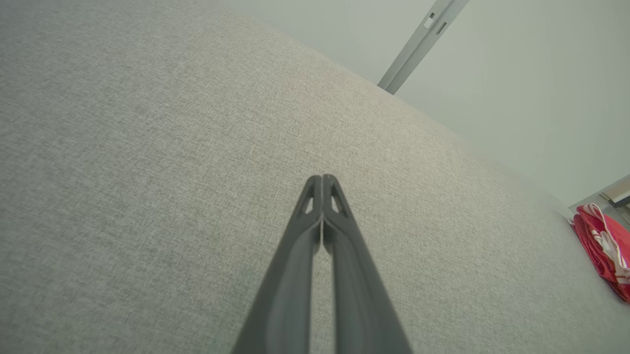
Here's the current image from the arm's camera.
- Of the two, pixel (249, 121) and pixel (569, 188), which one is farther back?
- Pixel (569, 188) is further away.
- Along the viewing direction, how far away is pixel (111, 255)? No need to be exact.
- 12 cm from the camera.
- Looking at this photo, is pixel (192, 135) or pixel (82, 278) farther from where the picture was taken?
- Pixel (192, 135), it's more distant.
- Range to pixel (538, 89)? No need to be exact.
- That's 71 cm.
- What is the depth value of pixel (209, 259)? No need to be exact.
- Estimated at 14 cm.
